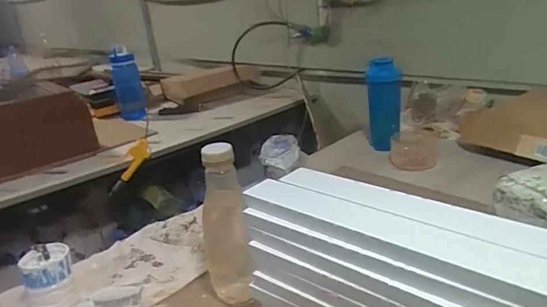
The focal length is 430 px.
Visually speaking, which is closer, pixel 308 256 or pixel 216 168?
pixel 308 256

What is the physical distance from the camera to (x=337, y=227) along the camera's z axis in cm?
36.9

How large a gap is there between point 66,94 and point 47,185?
53.0 cm

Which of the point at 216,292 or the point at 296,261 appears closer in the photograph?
the point at 296,261

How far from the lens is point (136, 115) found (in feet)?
6.430

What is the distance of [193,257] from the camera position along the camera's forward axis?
0.729m

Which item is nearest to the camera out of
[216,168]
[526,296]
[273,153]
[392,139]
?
[526,296]

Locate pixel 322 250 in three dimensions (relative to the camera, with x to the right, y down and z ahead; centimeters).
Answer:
(4.3, 8.6, 38.0)

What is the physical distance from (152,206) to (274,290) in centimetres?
138.6

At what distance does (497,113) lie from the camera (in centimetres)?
102.6

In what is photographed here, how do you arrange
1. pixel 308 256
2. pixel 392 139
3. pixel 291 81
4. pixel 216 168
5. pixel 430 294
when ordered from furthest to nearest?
pixel 291 81 > pixel 392 139 > pixel 216 168 > pixel 308 256 > pixel 430 294

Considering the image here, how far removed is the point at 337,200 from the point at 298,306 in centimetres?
10.9

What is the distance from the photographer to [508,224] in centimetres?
33.4

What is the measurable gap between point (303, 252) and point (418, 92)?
99.8 centimetres

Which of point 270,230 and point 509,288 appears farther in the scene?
point 270,230

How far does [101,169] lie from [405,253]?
126.9 centimetres

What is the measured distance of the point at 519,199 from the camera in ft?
2.086

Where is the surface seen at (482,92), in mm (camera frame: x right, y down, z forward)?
(579, -169, 1179)

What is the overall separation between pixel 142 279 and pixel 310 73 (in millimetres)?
1302

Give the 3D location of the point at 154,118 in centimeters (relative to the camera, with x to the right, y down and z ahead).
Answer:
(-57.5, -17.1, 208.5)

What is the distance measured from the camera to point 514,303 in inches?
10.98

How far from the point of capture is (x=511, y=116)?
1.014 m

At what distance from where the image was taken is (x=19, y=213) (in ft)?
5.477
